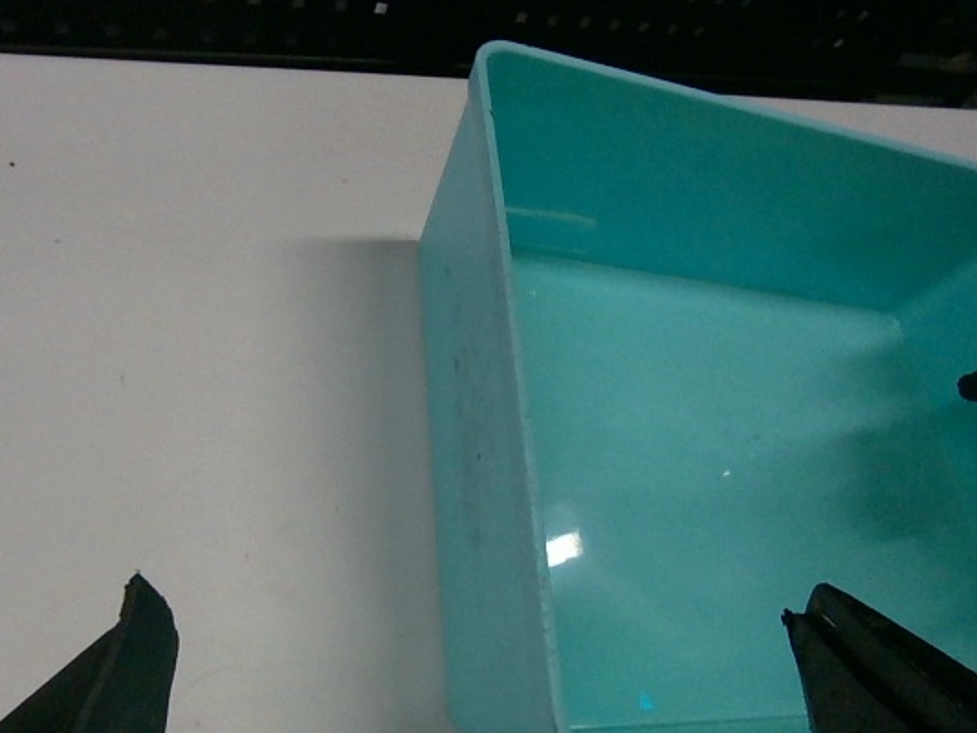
[request] What is the remaining forward travel for the fingers to reach the blue box near [704, 424]?
[reply] about 23.7 cm
[request] Is the blue box near [704, 424] leftward or rightward of the gripper?
[reply] right
